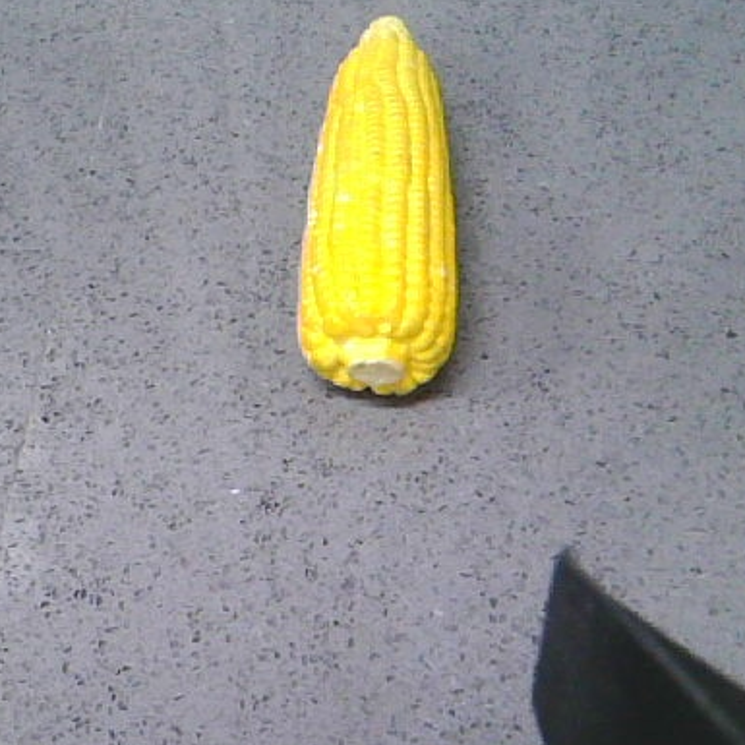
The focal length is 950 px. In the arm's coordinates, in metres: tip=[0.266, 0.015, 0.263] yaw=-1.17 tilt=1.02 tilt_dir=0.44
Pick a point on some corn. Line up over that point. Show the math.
Corn: at (380, 279)
Going straight down, the gripper lands: below the image
Offset right in the image ≈ 0.034 m
Offset up in the image ≈ 0.164 m
Image right, in the arm's axes = (cos(yaw), sin(yaw)) = (cos(-1.17), sin(-1.17)) = (0.390, -0.921)
Image up, in the arm's axes = (-sin(yaw), cos(yaw)) = (0.921, 0.390)
Move = offset right × image right + offset up × image up = 0.034 × (0.390, -0.921) + 0.164 × (0.921, 0.390) = (0.164, 0.033) m
Target = tip + move = (0.266, 0.015) + (0.164, 0.033) = (0.430, 0.048) m
Length of the move = √(0.164² + 0.033²) = 0.167 m
Lined up already (within 0.02 m)? 0.167 ≥ 0.02, so no
